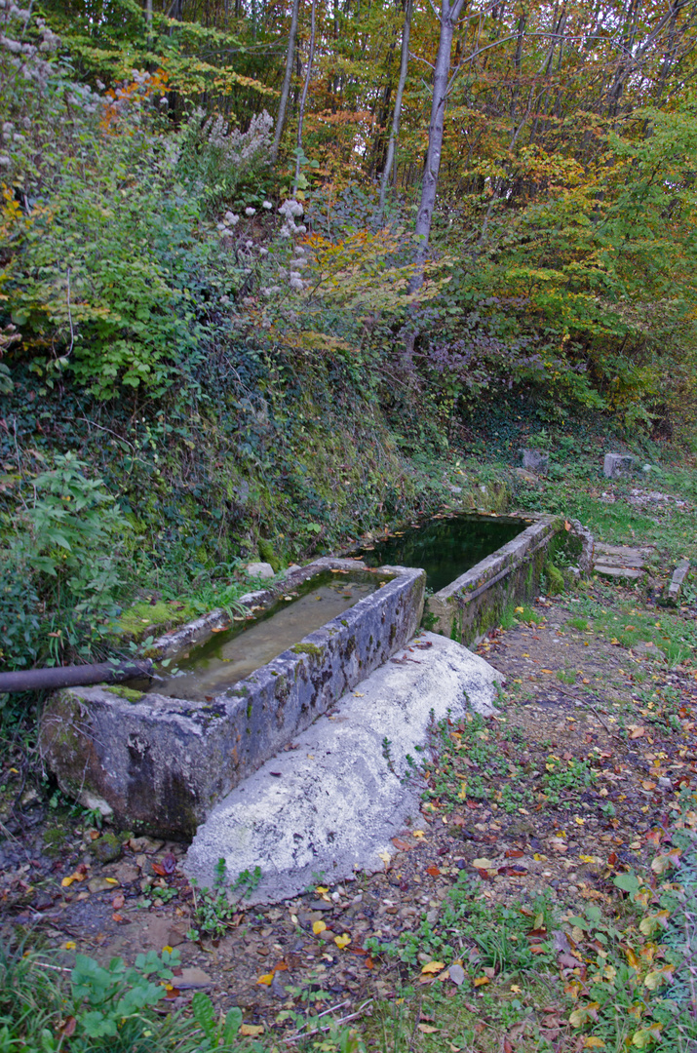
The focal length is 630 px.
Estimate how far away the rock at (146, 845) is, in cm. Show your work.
Opposite edges: (128, 842), (163, 846)
Physical size ≈ 16.0 cm
Size in the image = √((163 - 128)² + (846 - 842)²) = 35 px
Distance = focal length · physical size / size in the image = 630 · 16.0 / 35 = 288.0 cm
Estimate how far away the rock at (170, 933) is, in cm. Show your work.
Opposite edges: (145, 931), (187, 931)
Physical size ≈ 16.5 cm
Size in the image = 187 - 145 = 42 px
Distance = focal length · physical size / size in the image = 630 · 16.5 / 42 = 247.5 cm
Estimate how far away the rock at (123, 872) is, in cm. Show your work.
Opposite edges: (104, 870), (139, 870)
Physical size ≈ 15.3 cm
Size in the image = 139 - 104 = 35 px
Distance = focal length · physical size / size in the image = 630 · 15.3 / 35 = 275.4 cm
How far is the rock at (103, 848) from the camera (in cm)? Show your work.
Opposite edges: (93, 855), (120, 840)
Physical size ≈ 13.6 cm
Size in the image = √((120 - 93)² + (855 - 840)²) = 31 px
Distance = focal length · physical size / size in the image = 630 · 13.6 / 31 = 276.4 cm
